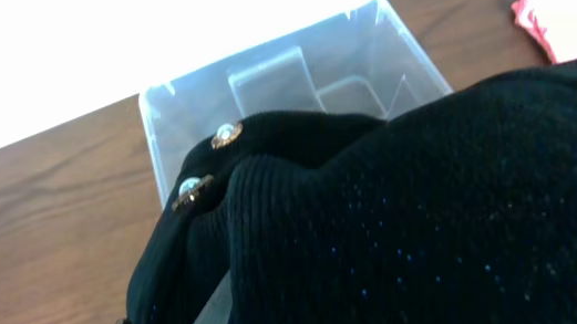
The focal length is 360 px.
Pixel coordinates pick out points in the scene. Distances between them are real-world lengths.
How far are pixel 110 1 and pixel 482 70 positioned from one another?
46.4 cm

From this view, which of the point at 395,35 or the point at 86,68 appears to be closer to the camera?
the point at 395,35

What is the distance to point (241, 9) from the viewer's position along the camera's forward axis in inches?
18.73

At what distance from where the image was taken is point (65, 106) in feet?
1.70

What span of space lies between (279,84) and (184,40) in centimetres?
15.5

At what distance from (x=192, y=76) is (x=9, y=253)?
0.36 meters

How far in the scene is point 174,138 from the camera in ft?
1.28

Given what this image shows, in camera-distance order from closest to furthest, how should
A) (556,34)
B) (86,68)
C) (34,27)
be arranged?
(34,27), (556,34), (86,68)

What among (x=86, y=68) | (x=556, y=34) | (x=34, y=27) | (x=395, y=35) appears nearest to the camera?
(x=395, y=35)

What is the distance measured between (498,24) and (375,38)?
0.20 metres

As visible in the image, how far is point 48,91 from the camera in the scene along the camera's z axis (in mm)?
484

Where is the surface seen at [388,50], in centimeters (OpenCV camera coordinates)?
(10.6, -12.0, 38.9)

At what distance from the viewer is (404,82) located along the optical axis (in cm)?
38.3

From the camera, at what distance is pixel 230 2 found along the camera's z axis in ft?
1.51

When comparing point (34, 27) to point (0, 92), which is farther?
point (0, 92)

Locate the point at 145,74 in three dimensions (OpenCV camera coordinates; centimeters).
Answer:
(-21.1, -12.9, 51.8)

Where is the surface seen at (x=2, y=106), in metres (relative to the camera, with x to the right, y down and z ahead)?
(-0.403, -0.078, 0.481)

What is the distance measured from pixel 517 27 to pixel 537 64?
6.3 cm

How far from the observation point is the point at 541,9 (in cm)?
44.7

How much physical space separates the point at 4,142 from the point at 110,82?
21.0 cm

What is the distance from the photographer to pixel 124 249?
1.474 ft

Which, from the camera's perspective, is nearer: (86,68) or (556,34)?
(556,34)

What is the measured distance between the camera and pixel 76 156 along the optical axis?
20.41 inches
